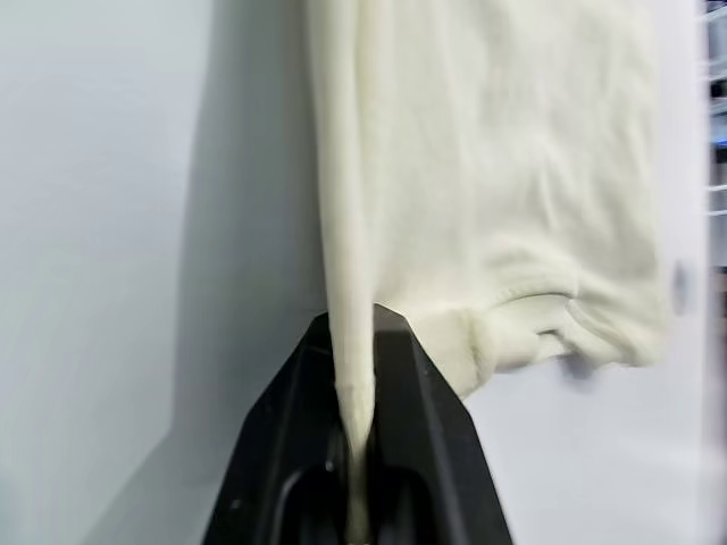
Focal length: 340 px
Compute the depth of the spot at (420, 126) in camera coordinates. Round it. Spell it out. Nine centimetres
Determine whether the spot at (508, 178) is positioned at a distance of less than 16 centimetres from the camera. Yes
How far away does the spot at (528, 61) sit from the point where this was shot? Round it. Spell it out. Thirteen centimetres
Could you estimate how far the spot at (471, 223) is from the camera? Round it. Spell it out. Eleven centimetres
